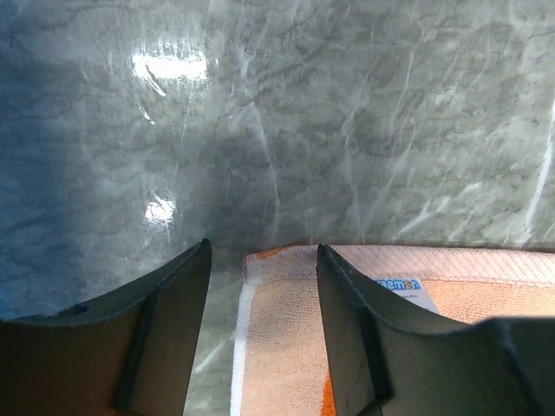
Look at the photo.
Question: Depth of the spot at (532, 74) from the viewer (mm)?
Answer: 135 millimetres

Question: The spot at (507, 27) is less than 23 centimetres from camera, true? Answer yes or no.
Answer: yes

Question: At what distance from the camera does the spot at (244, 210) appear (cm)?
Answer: 15 centimetres

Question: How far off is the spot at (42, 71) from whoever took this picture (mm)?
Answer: 120 millimetres

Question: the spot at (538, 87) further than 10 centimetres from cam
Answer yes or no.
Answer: yes

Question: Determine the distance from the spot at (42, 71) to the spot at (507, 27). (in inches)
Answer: 7 inches

